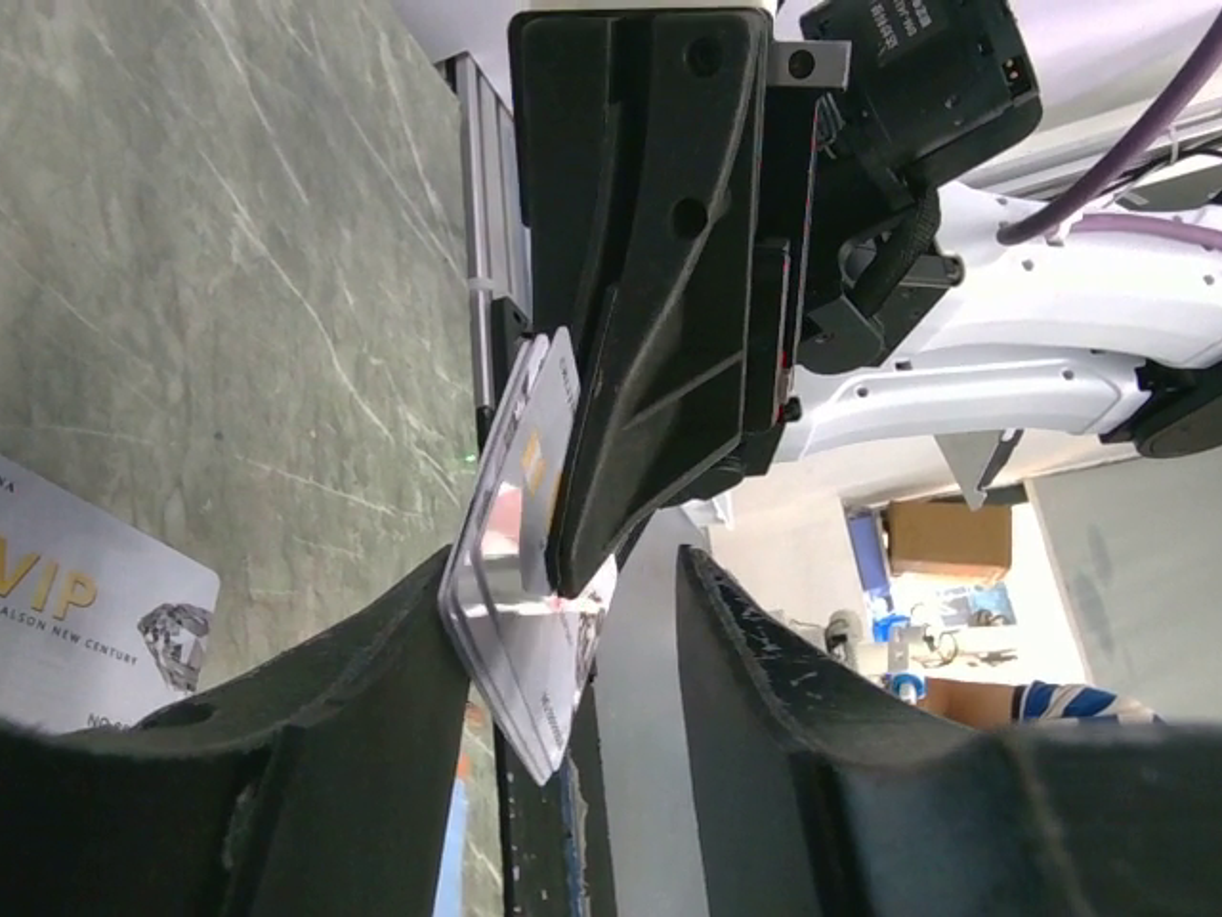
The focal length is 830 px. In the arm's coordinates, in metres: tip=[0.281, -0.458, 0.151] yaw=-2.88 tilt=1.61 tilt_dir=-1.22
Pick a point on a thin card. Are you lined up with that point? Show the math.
Thin card: pixel (12, 606)
Spot straight below the gripper: (530, 571)
Error right in the image ≈ -0.023 m
Error up in the image ≈ 0.008 m, ignoring height (the point only appears below the landing spot because of the viewpoint)
Image right, in the arm's axes = (cos(yaw), sin(yaw)) = (cos(-2.88), sin(-2.88)) = (-0.966, -0.259)
Image up, in the arm's axes = (-sin(yaw), cos(yaw)) = (0.259, -0.966)
Move = error right · image right + error up · image up = -0.023 · (-0.966, -0.259) + 0.008 · (0.259, -0.966) = (0.024, -0.002) m
New position = tip + move = (0.281, -0.458) + (0.024, -0.002) = (0.305, -0.460) m
Distance to move = √(0.024² + (-0.002)²) = 0.024 m
Lined up (within 0.02 m)? 0.024 ≥ 0.02, so no
